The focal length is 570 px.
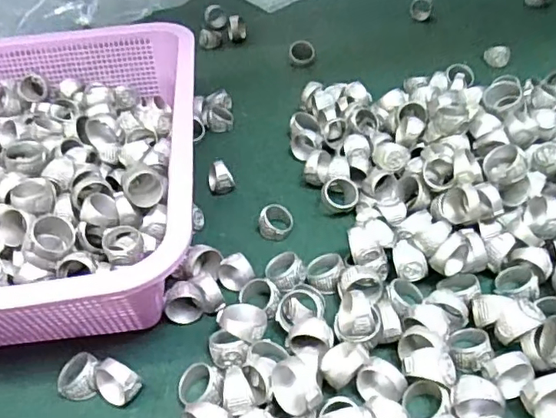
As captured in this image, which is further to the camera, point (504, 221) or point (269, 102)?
point (269, 102)

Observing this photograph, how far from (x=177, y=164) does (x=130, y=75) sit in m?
0.19

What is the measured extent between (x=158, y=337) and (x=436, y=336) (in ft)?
0.54

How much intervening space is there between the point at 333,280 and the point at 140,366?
0.13 metres

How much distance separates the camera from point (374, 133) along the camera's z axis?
0.46 metres

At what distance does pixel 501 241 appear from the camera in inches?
13.95

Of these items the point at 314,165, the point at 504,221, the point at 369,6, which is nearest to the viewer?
the point at 504,221

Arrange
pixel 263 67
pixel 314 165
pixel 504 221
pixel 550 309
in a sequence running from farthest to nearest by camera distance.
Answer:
pixel 263 67 → pixel 314 165 → pixel 504 221 → pixel 550 309

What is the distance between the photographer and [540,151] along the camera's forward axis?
0.40 m

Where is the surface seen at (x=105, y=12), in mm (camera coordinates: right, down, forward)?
(-185, -211, 611)

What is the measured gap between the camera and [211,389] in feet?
0.99

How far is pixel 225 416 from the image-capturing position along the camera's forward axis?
28.4cm

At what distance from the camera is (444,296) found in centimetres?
33.2

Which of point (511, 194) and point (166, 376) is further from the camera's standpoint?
point (511, 194)

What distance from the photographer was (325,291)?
1.185ft

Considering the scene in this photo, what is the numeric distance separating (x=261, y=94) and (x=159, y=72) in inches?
4.04

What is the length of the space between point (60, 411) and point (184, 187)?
0.14 metres

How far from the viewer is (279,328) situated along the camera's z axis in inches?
13.24

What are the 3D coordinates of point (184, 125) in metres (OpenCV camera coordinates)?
(-0.062, -0.055, 0.377)

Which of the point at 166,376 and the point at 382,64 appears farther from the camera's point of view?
the point at 382,64

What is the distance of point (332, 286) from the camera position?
358mm

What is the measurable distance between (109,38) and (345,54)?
242 mm

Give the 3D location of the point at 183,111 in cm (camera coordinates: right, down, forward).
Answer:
(-6.4, -6.6, 38.9)
